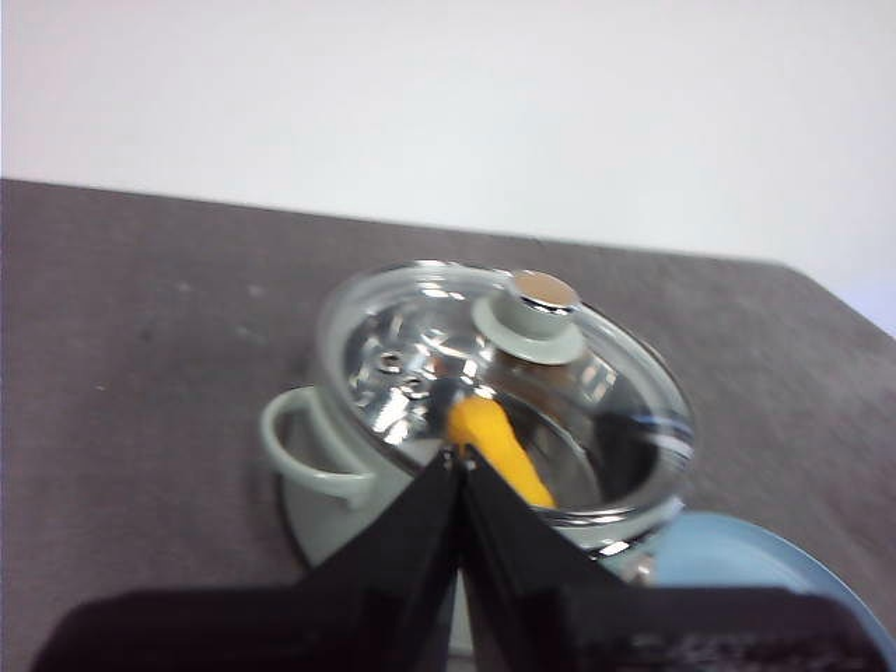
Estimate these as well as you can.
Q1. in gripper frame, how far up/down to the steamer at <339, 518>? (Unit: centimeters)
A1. down 13.5

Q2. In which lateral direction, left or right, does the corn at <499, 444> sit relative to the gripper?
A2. right

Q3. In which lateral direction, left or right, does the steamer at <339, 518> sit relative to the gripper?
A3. left

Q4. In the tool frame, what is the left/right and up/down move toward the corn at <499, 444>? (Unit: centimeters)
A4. right 2.6, then down 13.3

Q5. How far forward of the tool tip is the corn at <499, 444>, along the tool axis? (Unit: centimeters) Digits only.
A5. 23.8

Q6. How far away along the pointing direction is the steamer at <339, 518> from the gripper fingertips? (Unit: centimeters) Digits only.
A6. 16.5

